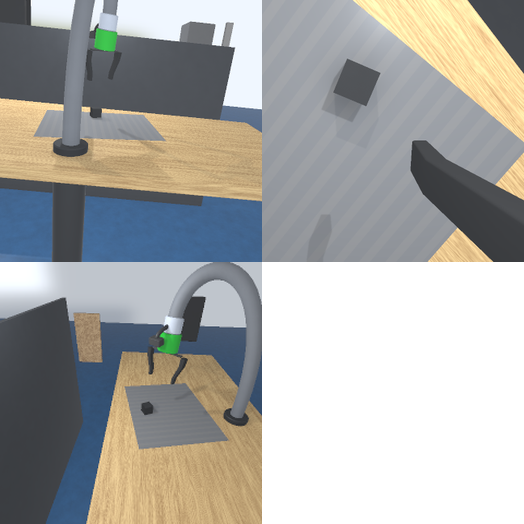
<question>The surface at (397, 50): how much farther than the block at (356, 82) (millimetres)?</question>
<answer>37 mm</answer>
<question>Give the depth of the surface at (446, 26) relative to the camera. Give it in millimetres.</question>
<answer>290 mm</answer>
<question>The surface at (266, 120) — depth (millimetres)?</question>
<answer>269 mm</answer>
